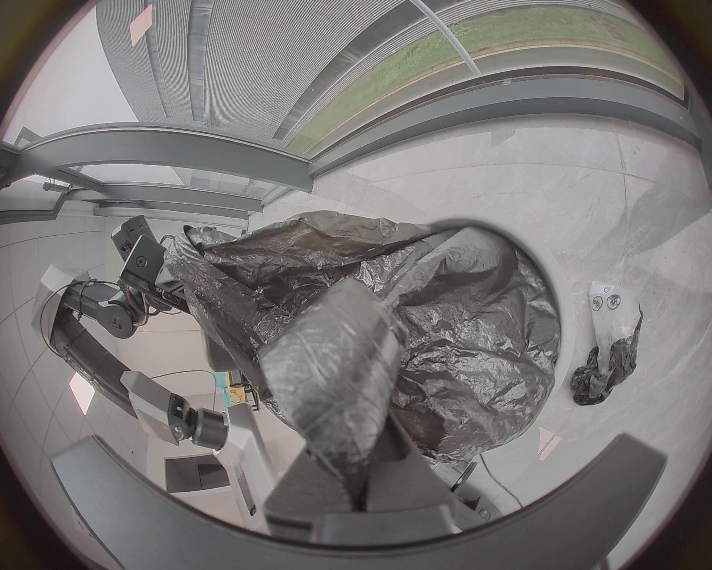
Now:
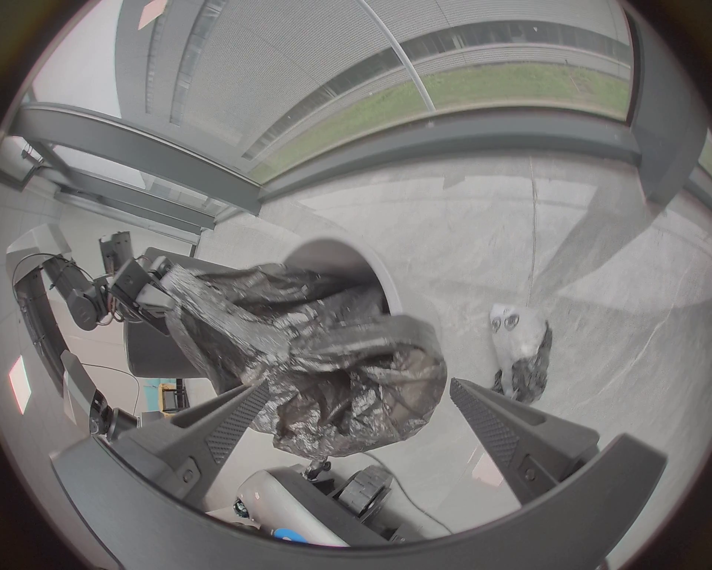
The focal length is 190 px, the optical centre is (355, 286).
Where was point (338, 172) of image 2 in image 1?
[403, 136]
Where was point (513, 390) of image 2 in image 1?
[609, 369]
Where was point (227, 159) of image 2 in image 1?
[269, 138]
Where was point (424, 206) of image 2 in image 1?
[514, 171]
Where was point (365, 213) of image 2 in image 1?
[445, 179]
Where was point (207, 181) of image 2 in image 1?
[253, 165]
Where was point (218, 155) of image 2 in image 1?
[260, 136]
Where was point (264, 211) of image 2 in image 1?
[318, 186]
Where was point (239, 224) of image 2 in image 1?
[289, 203]
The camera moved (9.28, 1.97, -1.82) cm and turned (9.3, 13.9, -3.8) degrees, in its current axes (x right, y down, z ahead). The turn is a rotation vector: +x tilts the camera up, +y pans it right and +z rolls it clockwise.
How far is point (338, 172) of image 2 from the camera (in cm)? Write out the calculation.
Same point in image 1: (403, 136)
Lens distortion: too large to triangulate
Depth by eye ≈ 53.6 cm
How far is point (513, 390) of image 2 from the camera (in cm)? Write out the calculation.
Same point in image 1: (609, 369)
Lens distortion: too large to triangulate
Depth by eye ≈ 19.5 cm
